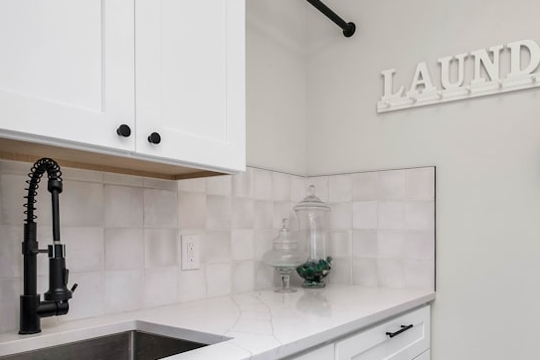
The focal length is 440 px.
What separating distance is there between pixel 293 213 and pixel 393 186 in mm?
504

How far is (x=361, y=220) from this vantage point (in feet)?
6.74

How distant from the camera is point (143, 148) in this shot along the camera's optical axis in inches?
43.8

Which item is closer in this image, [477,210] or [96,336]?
[96,336]

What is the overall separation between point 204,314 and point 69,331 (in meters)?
0.37

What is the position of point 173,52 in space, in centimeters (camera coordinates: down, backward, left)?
(-32, -120, 24)

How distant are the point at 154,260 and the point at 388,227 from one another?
1023 mm

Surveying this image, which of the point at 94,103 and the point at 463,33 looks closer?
the point at 94,103

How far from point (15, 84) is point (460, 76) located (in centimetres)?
159

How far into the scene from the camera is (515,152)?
1.66 meters

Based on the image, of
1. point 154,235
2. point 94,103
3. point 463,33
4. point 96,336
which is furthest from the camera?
point 463,33

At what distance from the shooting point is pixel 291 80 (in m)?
2.28

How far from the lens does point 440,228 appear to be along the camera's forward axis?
5.98ft

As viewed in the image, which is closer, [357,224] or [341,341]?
[341,341]

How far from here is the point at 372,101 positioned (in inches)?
82.6

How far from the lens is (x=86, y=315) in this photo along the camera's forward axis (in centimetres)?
135

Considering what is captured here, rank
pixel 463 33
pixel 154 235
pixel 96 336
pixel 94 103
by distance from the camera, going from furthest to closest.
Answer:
pixel 463 33, pixel 154 235, pixel 96 336, pixel 94 103

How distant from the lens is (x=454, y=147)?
1.82 meters

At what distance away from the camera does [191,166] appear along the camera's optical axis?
131 cm

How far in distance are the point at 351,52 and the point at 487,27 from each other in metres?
0.64

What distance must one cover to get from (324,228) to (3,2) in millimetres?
1533

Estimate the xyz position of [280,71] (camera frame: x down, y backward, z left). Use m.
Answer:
(-0.52, -2.21, -0.07)

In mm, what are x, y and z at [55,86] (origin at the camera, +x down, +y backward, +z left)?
(-183, -974, 427)
